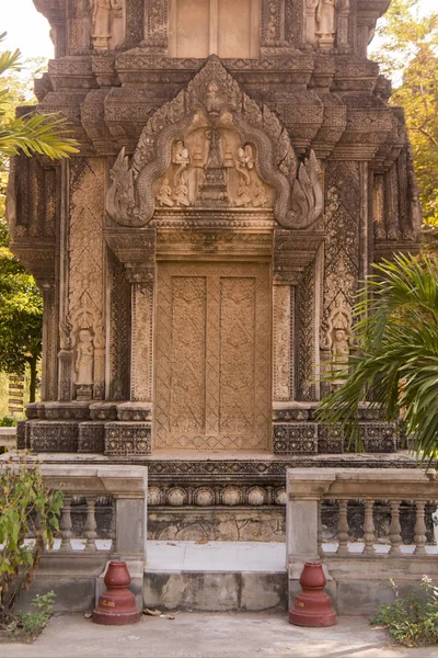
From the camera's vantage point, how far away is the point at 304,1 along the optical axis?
12570 millimetres

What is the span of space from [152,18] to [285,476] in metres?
5.51

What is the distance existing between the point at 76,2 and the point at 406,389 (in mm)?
7241

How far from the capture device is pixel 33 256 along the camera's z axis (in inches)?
523

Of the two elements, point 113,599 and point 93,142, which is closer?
point 113,599

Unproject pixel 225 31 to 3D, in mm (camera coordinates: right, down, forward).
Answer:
(72, -3536, 12594)

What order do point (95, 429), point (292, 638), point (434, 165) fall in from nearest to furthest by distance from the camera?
point (292, 638)
point (95, 429)
point (434, 165)

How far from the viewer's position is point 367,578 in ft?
30.1

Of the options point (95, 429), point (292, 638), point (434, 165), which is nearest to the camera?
point (292, 638)

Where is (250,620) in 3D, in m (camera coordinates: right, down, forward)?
(0.27, 2.48, 9.03)

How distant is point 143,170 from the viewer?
11.9 m

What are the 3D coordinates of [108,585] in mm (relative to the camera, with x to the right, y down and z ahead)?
(-912, 2119, 8773)

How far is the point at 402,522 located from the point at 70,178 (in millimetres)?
5464

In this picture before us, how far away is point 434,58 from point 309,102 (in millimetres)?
12786

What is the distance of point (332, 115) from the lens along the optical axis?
12.1 meters

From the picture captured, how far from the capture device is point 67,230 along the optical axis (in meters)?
12.4

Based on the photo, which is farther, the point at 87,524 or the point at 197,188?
the point at 197,188

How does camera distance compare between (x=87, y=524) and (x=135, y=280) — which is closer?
(x=87, y=524)

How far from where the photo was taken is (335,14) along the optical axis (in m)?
12.7

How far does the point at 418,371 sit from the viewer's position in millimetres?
8031

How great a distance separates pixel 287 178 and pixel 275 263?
3.19ft

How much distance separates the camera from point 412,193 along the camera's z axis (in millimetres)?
12766

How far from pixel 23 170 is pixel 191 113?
2.35 metres
